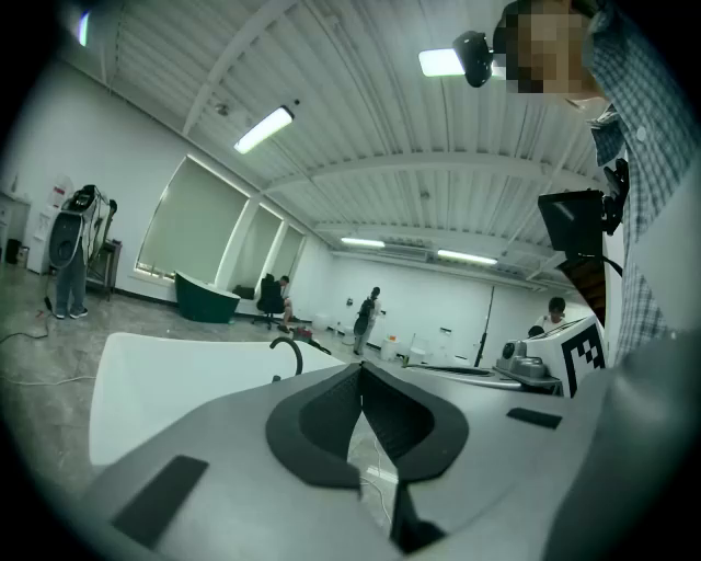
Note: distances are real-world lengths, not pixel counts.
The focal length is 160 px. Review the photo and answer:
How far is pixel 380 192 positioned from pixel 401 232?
3.738ft

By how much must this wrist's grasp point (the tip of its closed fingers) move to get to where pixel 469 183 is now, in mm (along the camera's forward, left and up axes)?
(1818, -1639, 1466)

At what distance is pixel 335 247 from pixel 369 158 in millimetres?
3998

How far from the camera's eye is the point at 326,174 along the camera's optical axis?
2440 mm

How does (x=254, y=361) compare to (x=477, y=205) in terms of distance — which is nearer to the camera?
(x=254, y=361)

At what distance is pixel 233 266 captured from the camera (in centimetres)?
349.0

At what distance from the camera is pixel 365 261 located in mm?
5721

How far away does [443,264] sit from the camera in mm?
4547

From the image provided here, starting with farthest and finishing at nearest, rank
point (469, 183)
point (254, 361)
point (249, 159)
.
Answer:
point (249, 159) > point (469, 183) > point (254, 361)

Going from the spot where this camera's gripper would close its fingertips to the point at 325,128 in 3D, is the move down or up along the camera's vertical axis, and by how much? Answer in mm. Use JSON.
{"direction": "up", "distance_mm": 2096}

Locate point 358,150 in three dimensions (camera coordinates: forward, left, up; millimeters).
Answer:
(2036, -39, 1882)

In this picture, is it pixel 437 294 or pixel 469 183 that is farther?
pixel 437 294

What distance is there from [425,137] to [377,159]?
72.4 centimetres

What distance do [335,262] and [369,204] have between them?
3234 millimetres

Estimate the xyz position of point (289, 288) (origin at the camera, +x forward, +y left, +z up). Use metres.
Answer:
(4.904, 2.049, -0.257)

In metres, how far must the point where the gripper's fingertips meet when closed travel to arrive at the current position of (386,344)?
4.547

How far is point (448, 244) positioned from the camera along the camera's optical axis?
3690mm

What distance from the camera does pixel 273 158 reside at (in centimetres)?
247.4

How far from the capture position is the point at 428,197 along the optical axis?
254.2cm

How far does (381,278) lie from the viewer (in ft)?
17.556

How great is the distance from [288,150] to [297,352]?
10.011 feet

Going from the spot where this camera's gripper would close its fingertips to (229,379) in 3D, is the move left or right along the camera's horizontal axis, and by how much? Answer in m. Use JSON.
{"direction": "left", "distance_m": 0.977}

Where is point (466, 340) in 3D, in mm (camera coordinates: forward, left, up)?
(3946, -3042, -1658)

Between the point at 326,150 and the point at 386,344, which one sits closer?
the point at 326,150

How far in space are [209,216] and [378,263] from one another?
485.1 centimetres

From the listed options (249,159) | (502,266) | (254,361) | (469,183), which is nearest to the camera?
(254,361)

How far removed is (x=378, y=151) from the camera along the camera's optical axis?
6.493 feet
